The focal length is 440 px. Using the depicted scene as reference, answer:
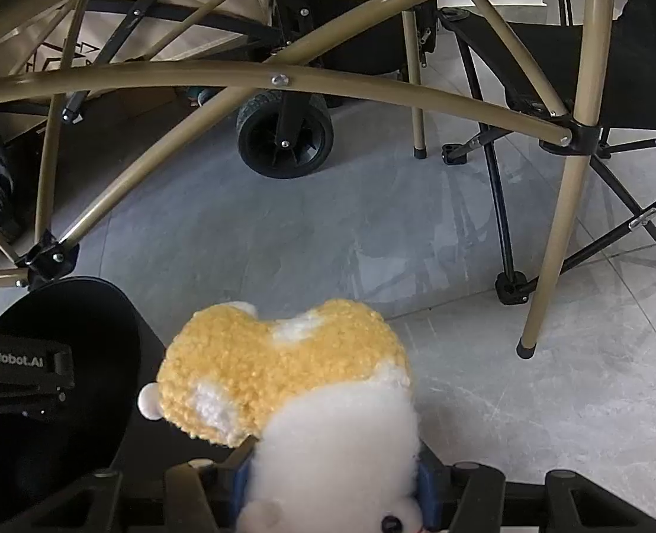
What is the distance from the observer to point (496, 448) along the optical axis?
16.93 inches

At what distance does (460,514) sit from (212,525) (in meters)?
0.045

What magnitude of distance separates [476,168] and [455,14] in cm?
28.4

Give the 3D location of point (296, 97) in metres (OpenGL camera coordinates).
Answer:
(-0.050, 0.274, -0.673)

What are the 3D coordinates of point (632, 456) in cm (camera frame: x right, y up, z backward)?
(35.4, -20.3, -38.3)

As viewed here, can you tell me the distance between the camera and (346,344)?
13.5cm

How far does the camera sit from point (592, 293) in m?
0.538

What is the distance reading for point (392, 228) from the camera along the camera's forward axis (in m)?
0.675

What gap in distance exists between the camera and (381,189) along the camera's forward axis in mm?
741

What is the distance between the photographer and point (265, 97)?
0.697 metres

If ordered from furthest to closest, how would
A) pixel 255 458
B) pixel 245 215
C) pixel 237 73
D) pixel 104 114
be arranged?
1. pixel 104 114
2. pixel 245 215
3. pixel 237 73
4. pixel 255 458

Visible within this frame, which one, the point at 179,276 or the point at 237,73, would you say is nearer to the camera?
the point at 237,73

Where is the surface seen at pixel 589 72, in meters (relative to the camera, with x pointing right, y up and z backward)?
(0.171, 0.138, -0.237)

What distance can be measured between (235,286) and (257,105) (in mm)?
305

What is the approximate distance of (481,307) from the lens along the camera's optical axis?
1.824 ft

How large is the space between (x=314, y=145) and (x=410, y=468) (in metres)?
0.712

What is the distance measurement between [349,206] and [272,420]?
624 mm

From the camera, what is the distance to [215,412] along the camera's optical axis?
138 millimetres

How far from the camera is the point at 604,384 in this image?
0.450m

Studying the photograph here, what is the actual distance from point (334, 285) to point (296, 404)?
50.1cm

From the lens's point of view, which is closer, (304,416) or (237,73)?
(304,416)

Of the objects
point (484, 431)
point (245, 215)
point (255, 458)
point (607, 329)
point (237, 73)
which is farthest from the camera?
point (245, 215)
